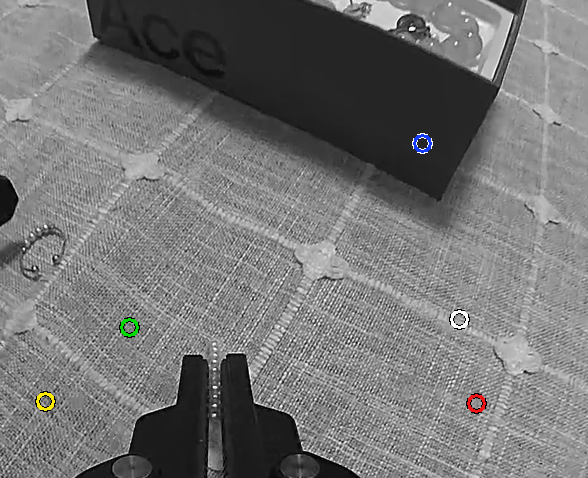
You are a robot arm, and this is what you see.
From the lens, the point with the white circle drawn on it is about 158 mm away.
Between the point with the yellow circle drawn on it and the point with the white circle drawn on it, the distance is 131 mm.
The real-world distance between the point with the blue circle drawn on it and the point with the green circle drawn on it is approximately 115 mm.
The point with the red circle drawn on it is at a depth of 142 mm.
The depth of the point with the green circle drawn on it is 143 mm.
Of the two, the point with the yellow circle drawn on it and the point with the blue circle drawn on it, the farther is the point with the blue circle drawn on it.
